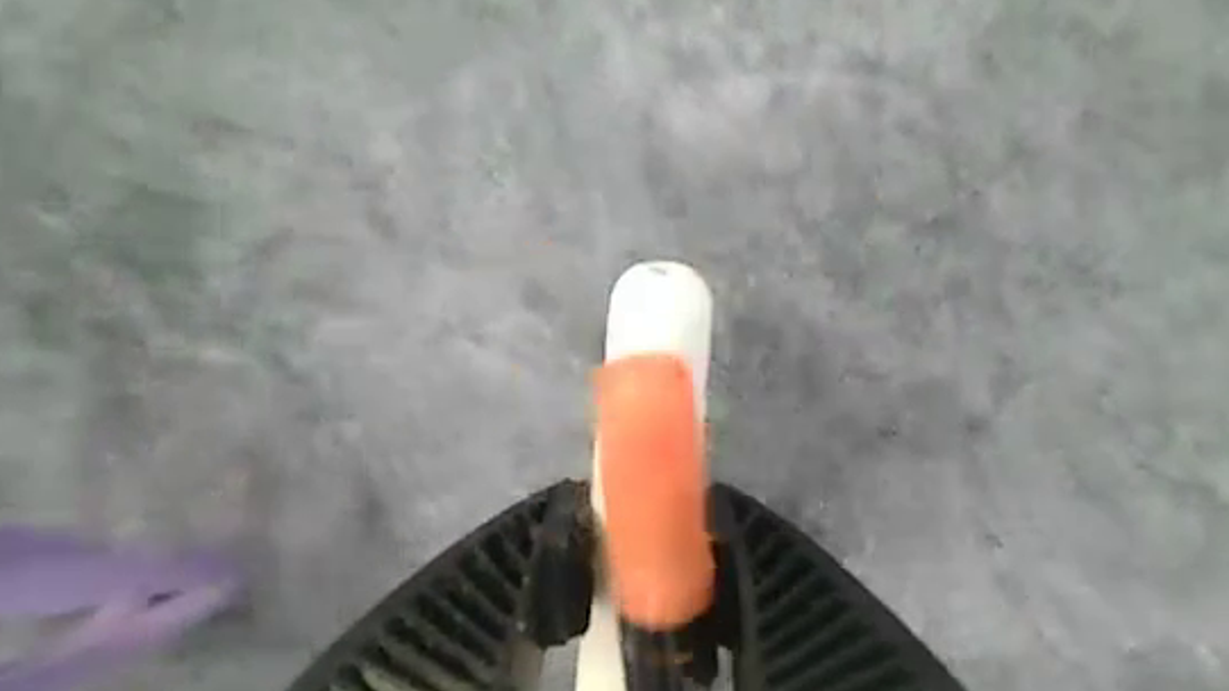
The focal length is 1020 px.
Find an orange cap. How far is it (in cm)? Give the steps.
Location: (650, 428)
Endpoints: (644, 356), (664, 628)
Size in the image = √((664 - 644)² + (628 - 356)²) = 273 px
Real size ≈ 3.0 cm
Depth = focal length · real size / size in the image = 1020 · 3.0 / 273 = 11.2 cm
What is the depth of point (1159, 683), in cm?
13.3
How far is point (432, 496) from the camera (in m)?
0.138
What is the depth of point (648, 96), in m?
0.123
